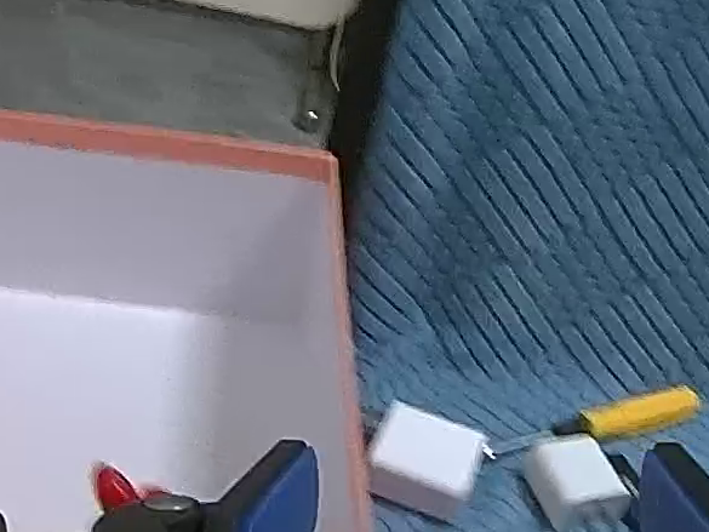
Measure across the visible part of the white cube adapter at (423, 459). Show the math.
Real size ~ 5.1 cm
Edges: (407, 507), (439, 416)
Size in the image = sqrt((439 - 407)**2 + (507 - 416)**2) = 96 px
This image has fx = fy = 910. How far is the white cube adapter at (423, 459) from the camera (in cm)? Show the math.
Depth = focal length * real size / size in the image = 910 * 5.1 / 96 = 48.3 cm
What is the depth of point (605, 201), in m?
0.53
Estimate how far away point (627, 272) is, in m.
0.55
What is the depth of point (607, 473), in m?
0.48
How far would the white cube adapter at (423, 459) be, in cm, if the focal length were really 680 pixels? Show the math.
Depth = focal length * real size / size in the image = 680 * 5.1 / 96 = 36.1 cm
